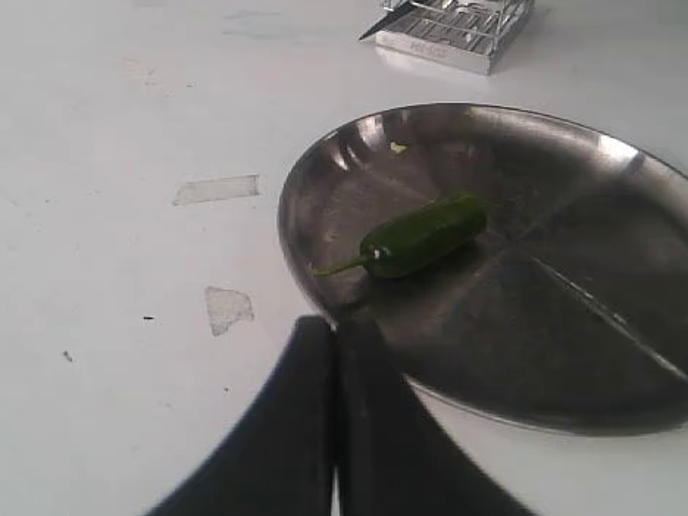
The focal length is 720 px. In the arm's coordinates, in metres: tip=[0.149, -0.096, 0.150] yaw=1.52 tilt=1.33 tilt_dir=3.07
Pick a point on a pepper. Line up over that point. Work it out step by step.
Pepper: at (422, 234)
Spot straight below the gripper: below the picture
Offset right in the picture ≈ 0.059 m
Offset up in the picture ≈ 0.199 m
Picture right, in the arm's axes = (cos(yaw), sin(yaw)) = (cos(1.52), sin(1.52)) = (0.051, 0.999)
Picture up, in the arm's axes = (-sin(yaw), cos(yaw)) = (-0.999, 0.051)
Move = offset right × picture right + offset up × picture up = 0.059 × (0.051, 0.999) + 0.199 × (-0.999, 0.051) = (-0.196, 0.069) m
Goal = tip + move = (0.149, -0.096) + (-0.196, 0.069) = (-0.047, -0.027) m
Length of the move = √((-0.196)² + 0.069²) = 0.208 m
Lined up before the move (within 0.02 m)? 0.208 ≥ 0.02, so no
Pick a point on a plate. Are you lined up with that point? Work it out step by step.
Plate: at (621, 296)
Spot straight below the gripper: below the picture
Offset right in the picture ≈ 0.161 m
Offset up in the picture ≈ 0.187 m
Picture right, in the arm's axes = (cos(yaw), sin(yaw)) = (cos(1.52), sin(1.52)) = (0.051, 0.999)
Picture up, in the arm's axes = (-sin(yaw), cos(yaw)) = (-0.999, 0.051)
Move = offset right × picture right + offset up × picture up = 0.161 × (0.051, 0.999) + 0.187 × (-0.999, 0.051) = (-0.179, 0.170) m
Goal = tip + move = (0.149, -0.096) + (-0.179, 0.170) = (-0.030, 0.074) m
Length of the move = √((-0.179)² + 0.170²) = 0.247 m
Lined up (within 0.02 m)? 0.247 ≥ 0.02, so no
